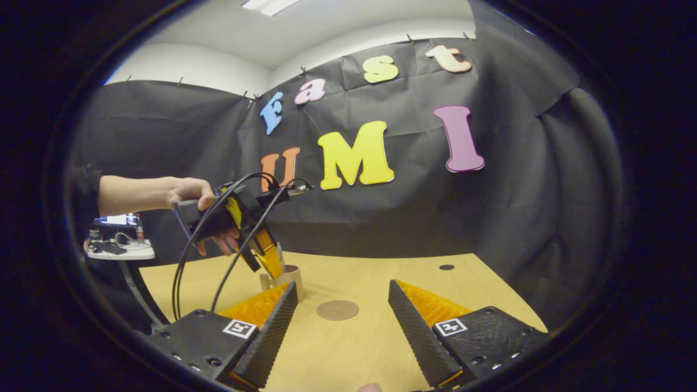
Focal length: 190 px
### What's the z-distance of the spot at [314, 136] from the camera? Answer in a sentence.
In camera coordinates, the spot at [314, 136] has a depth of 95.3 cm.

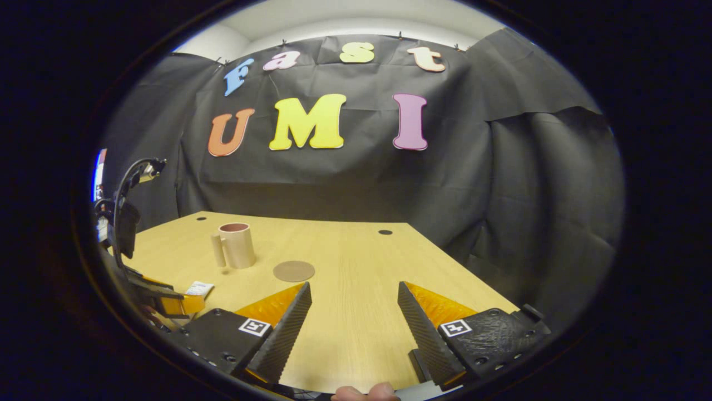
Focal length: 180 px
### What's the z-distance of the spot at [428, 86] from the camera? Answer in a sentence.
In camera coordinates, the spot at [428, 86] has a depth of 63.3 cm.

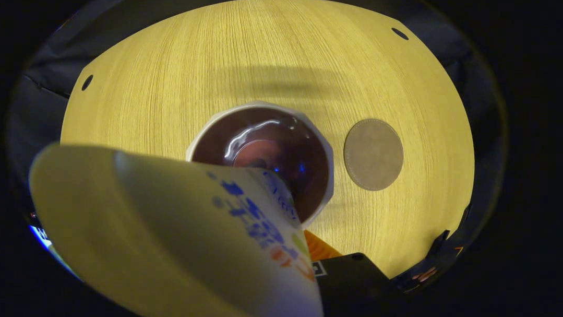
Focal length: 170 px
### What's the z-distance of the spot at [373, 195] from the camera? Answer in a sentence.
In camera coordinates, the spot at [373, 195] has a depth of 20.3 cm.

